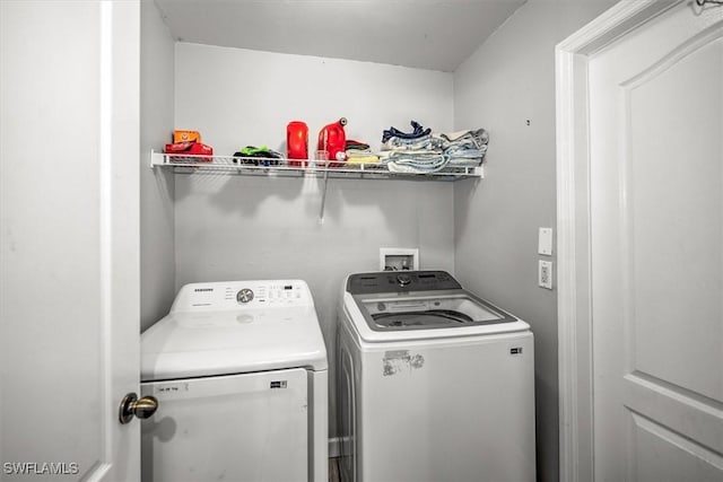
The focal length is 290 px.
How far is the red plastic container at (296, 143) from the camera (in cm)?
155.6
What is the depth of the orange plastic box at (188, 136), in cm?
152.0
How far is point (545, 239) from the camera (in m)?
1.298
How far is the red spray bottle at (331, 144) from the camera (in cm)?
157.6
